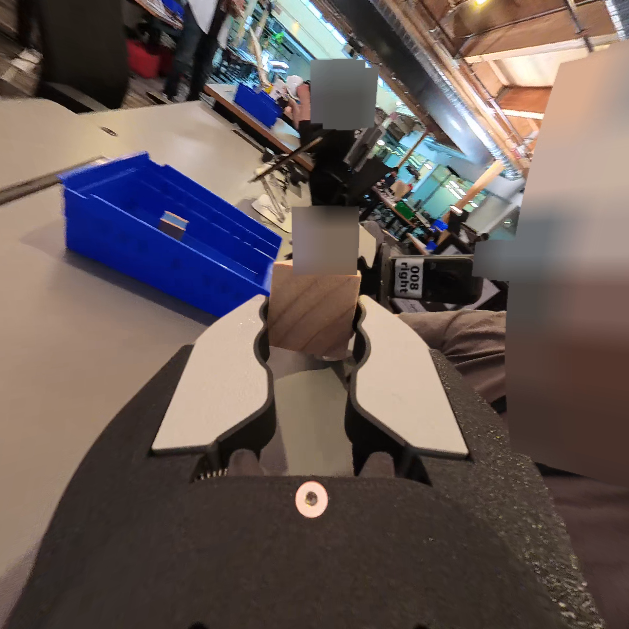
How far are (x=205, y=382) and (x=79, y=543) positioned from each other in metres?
0.038

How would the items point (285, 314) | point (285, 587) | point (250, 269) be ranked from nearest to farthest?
1. point (285, 587)
2. point (285, 314)
3. point (250, 269)

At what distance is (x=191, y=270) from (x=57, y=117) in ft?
1.724

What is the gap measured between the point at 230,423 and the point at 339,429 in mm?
410

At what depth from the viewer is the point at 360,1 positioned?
4.275 meters

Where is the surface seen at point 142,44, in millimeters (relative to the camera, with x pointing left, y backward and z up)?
(2204, -3373, 3456)

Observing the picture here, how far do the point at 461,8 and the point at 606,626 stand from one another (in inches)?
268.74

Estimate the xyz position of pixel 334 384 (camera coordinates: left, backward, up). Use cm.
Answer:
(-4.0, -50.9, -13.6)

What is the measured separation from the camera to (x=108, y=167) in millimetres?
374

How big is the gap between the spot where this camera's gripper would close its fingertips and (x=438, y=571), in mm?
116

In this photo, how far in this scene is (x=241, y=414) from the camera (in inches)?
2.72

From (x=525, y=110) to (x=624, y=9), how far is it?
3184 millimetres

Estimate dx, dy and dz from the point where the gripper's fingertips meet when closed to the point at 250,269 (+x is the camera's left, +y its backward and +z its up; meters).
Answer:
(0.142, -0.442, 0.093)

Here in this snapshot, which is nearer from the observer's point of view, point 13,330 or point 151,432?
point 151,432

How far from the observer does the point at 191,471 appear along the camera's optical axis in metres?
0.057

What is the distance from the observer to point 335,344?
0.120 metres

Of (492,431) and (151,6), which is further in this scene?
(151,6)

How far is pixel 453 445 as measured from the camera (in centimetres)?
6.3

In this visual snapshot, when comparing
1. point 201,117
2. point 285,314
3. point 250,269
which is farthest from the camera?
point 201,117

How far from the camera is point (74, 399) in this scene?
25.5 centimetres

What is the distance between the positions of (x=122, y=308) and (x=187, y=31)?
13.874ft

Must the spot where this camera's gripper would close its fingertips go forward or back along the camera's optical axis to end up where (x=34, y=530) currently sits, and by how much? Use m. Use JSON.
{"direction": "forward", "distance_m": 0.047}

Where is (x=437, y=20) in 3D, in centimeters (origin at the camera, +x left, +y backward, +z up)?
(-197.4, -424.6, 473.6)

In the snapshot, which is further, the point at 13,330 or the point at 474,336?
the point at 474,336

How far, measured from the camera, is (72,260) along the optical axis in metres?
0.351

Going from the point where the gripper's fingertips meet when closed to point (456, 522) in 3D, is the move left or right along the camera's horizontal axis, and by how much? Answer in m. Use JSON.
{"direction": "right", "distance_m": 0.026}

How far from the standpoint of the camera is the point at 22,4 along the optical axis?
1888mm
